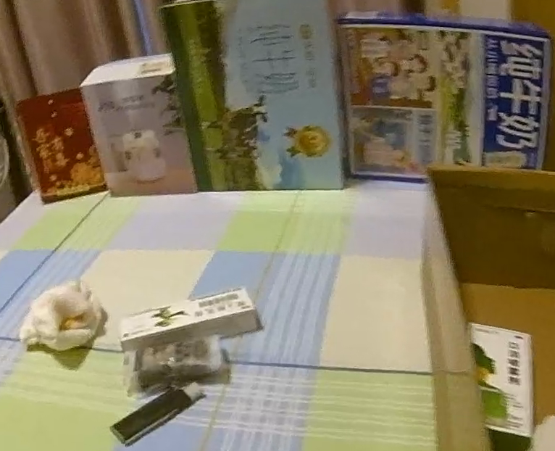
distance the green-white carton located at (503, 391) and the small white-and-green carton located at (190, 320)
10.9 inches.
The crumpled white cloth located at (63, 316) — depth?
19.1 inches.
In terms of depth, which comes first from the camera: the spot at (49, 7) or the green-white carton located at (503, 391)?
The green-white carton located at (503, 391).
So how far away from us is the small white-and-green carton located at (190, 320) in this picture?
18.9 inches.
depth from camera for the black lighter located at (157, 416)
16.1 inches.
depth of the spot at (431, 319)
17.8 inches.
